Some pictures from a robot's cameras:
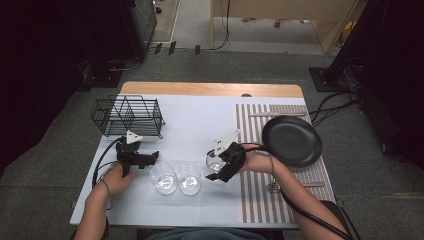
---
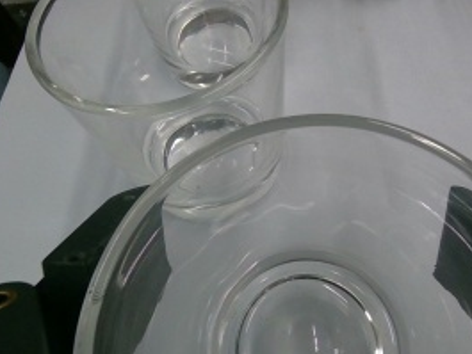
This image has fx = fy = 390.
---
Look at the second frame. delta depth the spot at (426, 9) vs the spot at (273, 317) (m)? 0.090 m farther.
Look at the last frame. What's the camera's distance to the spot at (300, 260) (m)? Roughly 0.133 m from the viewpoint.
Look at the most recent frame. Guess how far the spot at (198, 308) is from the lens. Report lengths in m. Looks like 0.120 m.
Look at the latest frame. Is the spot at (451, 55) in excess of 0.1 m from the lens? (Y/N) Y.
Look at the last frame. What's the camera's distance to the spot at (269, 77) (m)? I'd estimate 0.201 m.
